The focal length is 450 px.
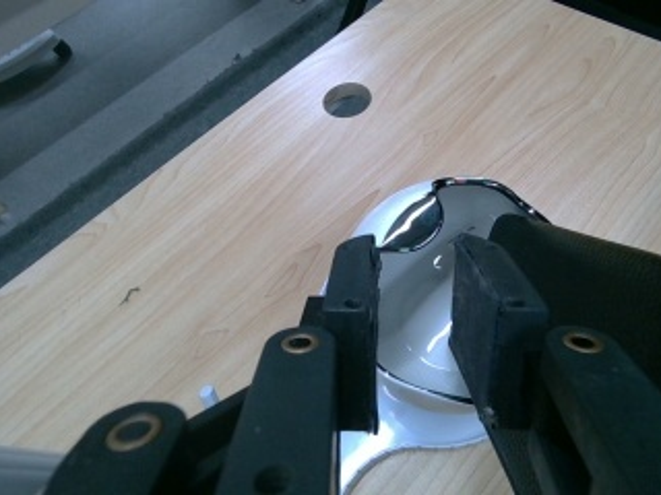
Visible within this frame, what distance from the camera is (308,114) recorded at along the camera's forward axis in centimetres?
45.1

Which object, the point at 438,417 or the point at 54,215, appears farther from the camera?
the point at 54,215

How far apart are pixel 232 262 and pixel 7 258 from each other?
3.884ft

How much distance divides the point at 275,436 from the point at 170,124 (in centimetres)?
149.0

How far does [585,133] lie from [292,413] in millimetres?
414

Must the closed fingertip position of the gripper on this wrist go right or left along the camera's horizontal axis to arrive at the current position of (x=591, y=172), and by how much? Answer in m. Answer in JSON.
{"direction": "right", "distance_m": 0.200}

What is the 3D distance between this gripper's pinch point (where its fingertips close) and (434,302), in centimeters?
20.6

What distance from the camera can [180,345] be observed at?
1.160 feet

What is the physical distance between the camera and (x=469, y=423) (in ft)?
0.896

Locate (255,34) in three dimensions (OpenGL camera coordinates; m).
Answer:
(-0.250, 0.719, -1.530)

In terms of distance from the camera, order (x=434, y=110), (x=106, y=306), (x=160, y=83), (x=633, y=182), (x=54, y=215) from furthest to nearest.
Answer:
(x=160, y=83), (x=54, y=215), (x=434, y=110), (x=106, y=306), (x=633, y=182)

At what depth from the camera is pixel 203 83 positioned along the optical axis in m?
1.447

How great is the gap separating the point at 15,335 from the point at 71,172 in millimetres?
1121

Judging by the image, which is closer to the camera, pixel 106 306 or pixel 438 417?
pixel 438 417

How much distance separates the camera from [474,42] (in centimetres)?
45.9

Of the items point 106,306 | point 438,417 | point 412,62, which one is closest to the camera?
point 438,417

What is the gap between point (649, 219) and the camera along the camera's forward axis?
32.8 centimetres

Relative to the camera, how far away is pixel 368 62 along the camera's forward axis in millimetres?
472

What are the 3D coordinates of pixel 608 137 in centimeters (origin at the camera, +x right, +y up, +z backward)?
(24.4, 9.7, -37.2)

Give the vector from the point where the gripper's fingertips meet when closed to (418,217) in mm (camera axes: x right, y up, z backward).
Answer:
(26, 23, -119)

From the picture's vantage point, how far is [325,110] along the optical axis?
17.69 inches

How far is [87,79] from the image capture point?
1558 millimetres

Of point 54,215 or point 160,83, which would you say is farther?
point 160,83

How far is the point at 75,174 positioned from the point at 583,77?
135.3 cm

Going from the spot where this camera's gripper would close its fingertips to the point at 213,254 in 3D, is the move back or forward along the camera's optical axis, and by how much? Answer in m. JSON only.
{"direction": "forward", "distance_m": 0.277}

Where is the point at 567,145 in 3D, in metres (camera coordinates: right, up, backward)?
(0.208, 0.090, -0.375)

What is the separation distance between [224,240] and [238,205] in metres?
0.037
